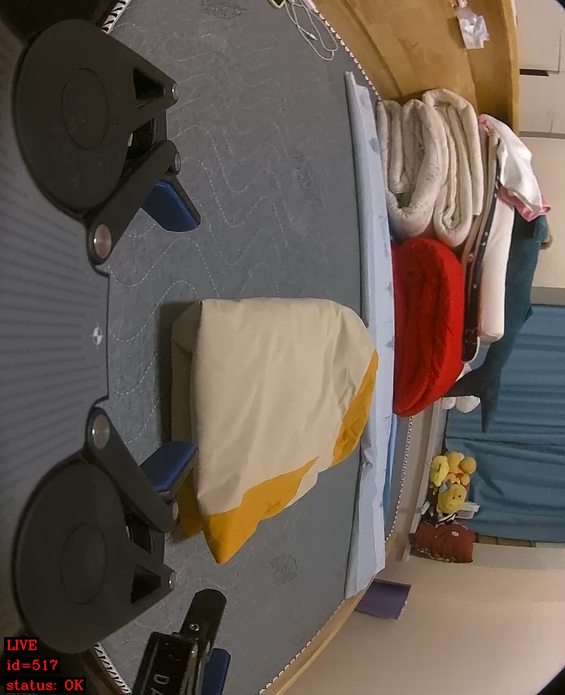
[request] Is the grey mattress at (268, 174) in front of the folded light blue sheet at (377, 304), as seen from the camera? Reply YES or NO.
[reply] YES.
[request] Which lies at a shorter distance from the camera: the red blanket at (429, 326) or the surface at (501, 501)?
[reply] The red blanket at (429, 326).
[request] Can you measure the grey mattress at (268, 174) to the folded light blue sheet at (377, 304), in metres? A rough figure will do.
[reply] Roughly 0.52 meters.
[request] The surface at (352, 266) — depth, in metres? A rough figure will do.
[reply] Roughly 0.76 meters.
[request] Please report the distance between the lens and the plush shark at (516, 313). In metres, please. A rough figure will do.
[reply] Roughly 0.92 meters.
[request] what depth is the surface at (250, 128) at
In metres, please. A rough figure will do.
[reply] Roughly 0.42 meters.
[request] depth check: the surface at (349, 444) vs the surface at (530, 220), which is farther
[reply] The surface at (530, 220).
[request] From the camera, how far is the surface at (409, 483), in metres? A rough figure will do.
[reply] Roughly 1.41 meters.
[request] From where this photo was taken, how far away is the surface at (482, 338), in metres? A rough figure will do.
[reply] Roughly 0.93 meters.
